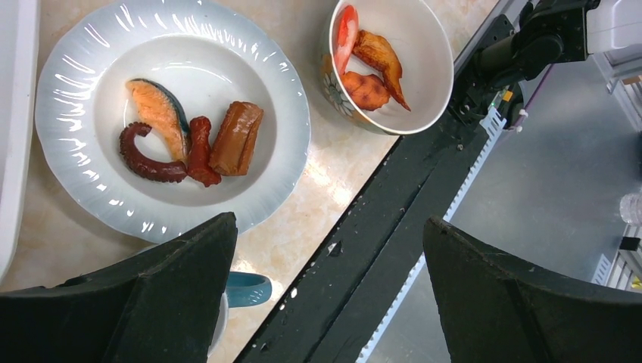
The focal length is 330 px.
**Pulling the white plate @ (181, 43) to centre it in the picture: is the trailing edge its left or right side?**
Left.

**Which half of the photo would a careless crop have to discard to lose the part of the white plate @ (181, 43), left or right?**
Left.

